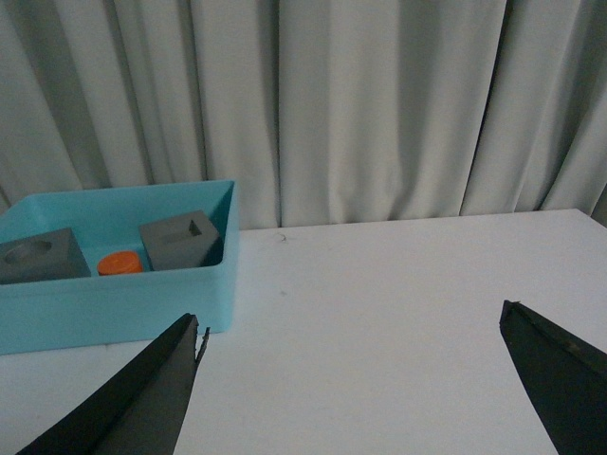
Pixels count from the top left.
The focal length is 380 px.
Tell me the distance from the viewpoint to pixel (285, 321).
(A) 65.9 centimetres
(B) 46.6 centimetres
-> (B)
How much is the distance from pixel (161, 417) to pixel (433, 127)?
(A) 106.7 centimetres
(B) 58.1 centimetres
-> (B)
Of pixel (433, 127) and pixel (279, 17), which sits deeper in the scene?
(A) pixel (279, 17)
(B) pixel (433, 127)
-> (B)
How much is the distance from pixel (285, 321) to pixel (238, 116)?
(A) 30.3 centimetres
(B) 59.9 centimetres
(C) 42.6 centimetres
(D) 84.3 centimetres
-> (A)
Could you check if pixel (208, 430) is closer to the camera than 20 centimetres?
(A) No
(B) Yes
-> (A)
